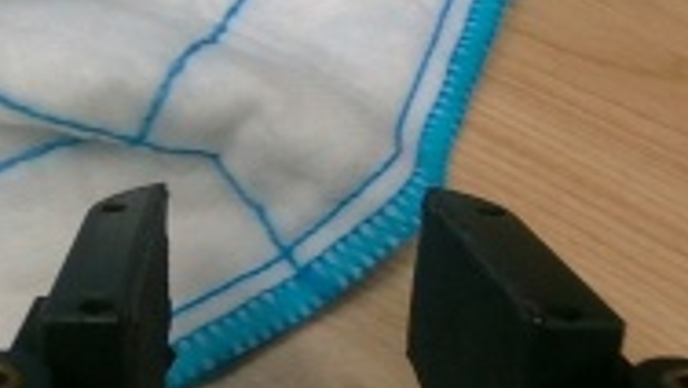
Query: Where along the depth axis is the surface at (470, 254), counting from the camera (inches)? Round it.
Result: 3 in
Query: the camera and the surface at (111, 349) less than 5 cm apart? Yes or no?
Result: no
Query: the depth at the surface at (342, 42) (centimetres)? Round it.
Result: 16 cm
